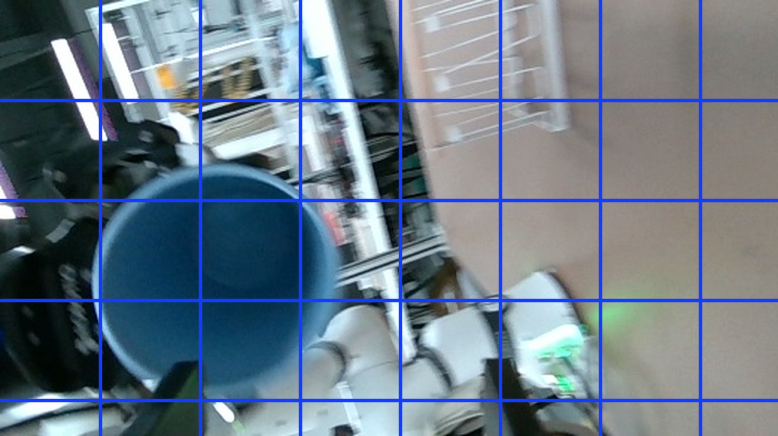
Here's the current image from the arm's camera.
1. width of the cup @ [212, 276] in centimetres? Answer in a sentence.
My estimate is 7.8 centimeters.
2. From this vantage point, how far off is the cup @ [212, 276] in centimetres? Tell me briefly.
Approximately 21.7 centimeters.
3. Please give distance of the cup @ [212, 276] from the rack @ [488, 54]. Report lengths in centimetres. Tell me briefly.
About 84.2 centimeters apart.
